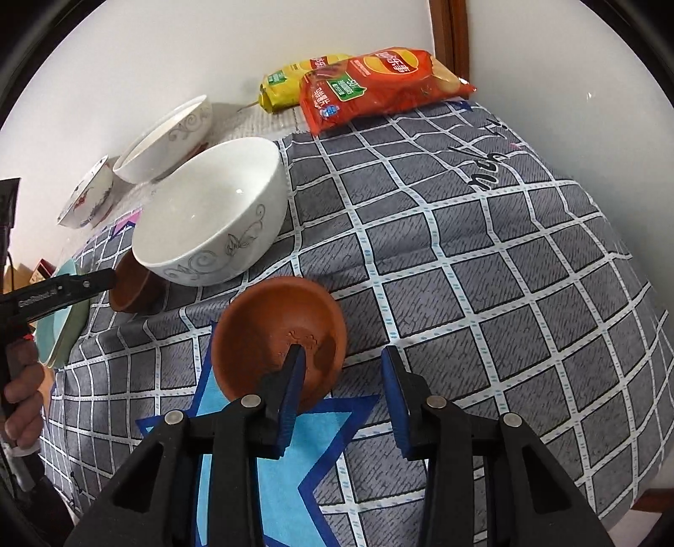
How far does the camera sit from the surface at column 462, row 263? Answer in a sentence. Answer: The range from the camera to the surface at column 462, row 263 is 0.144 metres.
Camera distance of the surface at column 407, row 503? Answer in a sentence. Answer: Looking through the camera, the surface at column 407, row 503 is about 0.089 metres away.
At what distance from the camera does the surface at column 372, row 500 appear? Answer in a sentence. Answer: Seen from the camera, the surface at column 372, row 500 lies at a depth of 0.093 metres.
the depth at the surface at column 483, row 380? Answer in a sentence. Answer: The range from the camera to the surface at column 483, row 380 is 0.111 metres.
